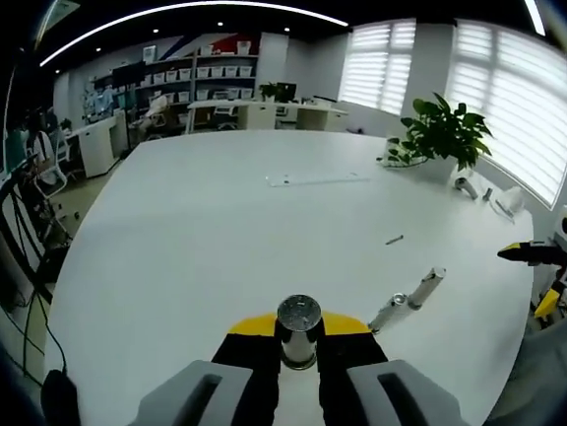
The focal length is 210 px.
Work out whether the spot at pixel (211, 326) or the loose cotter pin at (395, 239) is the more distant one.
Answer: The loose cotter pin at (395, 239).
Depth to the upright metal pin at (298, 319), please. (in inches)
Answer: 3.3 inches.
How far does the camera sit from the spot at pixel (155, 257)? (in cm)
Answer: 25.4 centimeters.
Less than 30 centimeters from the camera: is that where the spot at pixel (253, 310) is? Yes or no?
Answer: Yes.
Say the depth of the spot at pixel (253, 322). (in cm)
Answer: 8.9 centimeters.
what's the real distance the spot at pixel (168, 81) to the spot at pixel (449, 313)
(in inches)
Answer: 215.2 inches.
